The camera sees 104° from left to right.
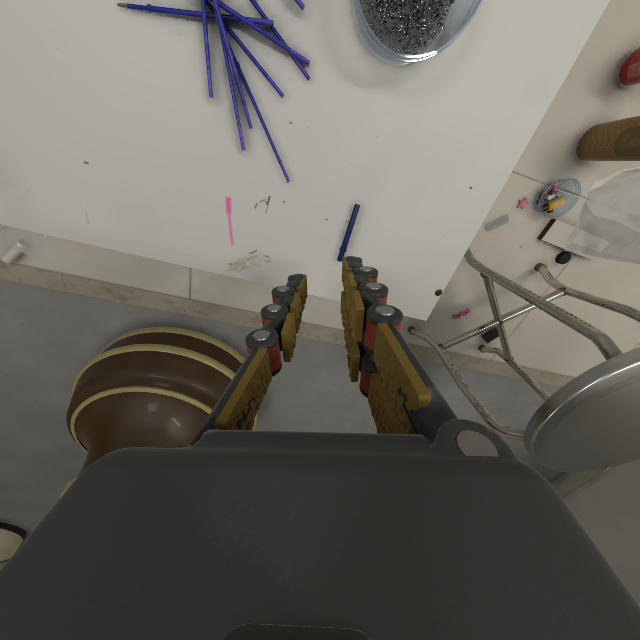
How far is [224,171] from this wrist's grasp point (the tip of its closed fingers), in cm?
16.5

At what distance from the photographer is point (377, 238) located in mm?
271

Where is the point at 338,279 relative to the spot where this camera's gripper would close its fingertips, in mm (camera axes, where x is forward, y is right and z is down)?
(125, 19, -32)

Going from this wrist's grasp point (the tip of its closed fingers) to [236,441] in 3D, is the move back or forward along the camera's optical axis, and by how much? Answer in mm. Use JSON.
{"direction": "back", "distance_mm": 113}

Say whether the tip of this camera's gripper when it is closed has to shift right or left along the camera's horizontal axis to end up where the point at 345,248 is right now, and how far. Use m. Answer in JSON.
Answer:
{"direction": "right", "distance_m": 0.025}

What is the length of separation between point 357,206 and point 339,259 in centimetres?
5.6

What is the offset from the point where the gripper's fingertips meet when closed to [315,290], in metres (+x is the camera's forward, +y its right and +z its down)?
(0.130, -0.008, -0.020)

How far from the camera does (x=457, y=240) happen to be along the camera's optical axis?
0.912 ft

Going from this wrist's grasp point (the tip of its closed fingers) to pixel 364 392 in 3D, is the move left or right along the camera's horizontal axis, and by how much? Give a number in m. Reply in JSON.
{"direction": "right", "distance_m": 0.019}

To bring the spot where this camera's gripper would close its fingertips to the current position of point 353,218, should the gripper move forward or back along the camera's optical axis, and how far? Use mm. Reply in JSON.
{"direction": "forward", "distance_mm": 85}

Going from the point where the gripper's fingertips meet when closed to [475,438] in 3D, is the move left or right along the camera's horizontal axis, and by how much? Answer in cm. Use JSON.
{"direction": "right", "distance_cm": 3.0}

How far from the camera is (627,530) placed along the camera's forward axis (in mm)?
1158

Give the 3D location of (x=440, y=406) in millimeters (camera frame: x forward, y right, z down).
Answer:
(66, 32, 23)

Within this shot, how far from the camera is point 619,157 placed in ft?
1.694

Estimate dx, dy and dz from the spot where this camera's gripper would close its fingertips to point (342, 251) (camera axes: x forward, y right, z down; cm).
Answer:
(10.2, 2.2, -5.9)

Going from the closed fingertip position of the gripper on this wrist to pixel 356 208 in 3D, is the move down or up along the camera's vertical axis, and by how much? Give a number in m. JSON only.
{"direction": "up", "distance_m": 0.096}

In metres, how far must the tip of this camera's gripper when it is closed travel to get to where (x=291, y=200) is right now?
0.133

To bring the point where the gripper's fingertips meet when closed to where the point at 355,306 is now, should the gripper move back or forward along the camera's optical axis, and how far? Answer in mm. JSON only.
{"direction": "back", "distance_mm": 58}
